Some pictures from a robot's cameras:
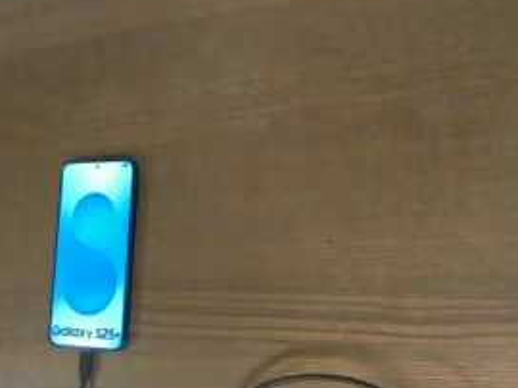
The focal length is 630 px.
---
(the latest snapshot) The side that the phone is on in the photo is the left.
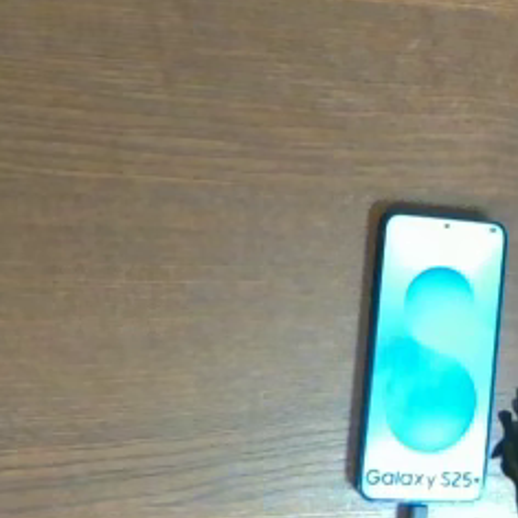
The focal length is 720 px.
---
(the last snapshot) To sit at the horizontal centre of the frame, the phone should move left.
